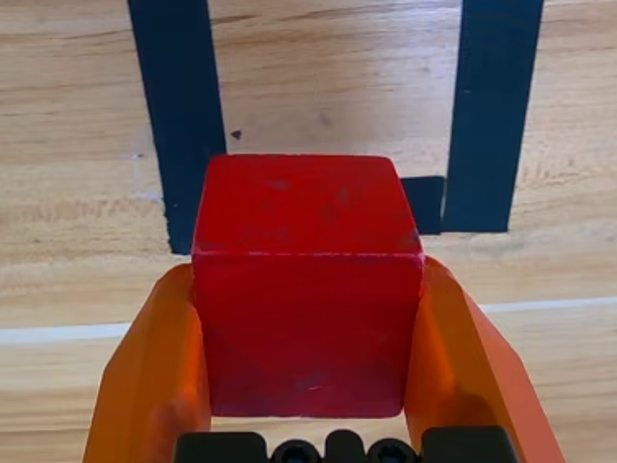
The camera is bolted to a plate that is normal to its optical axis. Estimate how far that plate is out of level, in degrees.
32°

